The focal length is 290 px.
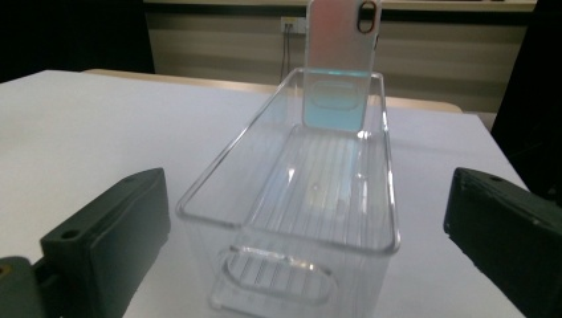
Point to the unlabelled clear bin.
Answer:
[292,192]

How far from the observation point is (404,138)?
0.34 metres

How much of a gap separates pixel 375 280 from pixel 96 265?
0.11 m

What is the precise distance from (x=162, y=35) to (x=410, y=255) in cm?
171.7

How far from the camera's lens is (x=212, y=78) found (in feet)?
5.38

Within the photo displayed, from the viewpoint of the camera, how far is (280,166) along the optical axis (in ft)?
0.95

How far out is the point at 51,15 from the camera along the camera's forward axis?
0.90 metres

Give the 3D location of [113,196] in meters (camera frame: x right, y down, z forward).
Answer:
(-0.042, 0.010, 0.071)

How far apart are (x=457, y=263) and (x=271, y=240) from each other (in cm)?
14.7

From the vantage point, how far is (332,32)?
302 mm

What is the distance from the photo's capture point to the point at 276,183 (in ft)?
0.88

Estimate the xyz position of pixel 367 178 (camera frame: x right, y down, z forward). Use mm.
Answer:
(83, 19, 273)

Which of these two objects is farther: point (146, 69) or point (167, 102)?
point (146, 69)

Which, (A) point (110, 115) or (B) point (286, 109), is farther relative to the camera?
(A) point (110, 115)

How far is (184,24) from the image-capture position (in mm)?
1509

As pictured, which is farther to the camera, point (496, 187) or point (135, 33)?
point (135, 33)

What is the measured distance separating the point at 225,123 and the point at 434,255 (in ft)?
0.90

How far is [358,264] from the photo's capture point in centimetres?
11.8
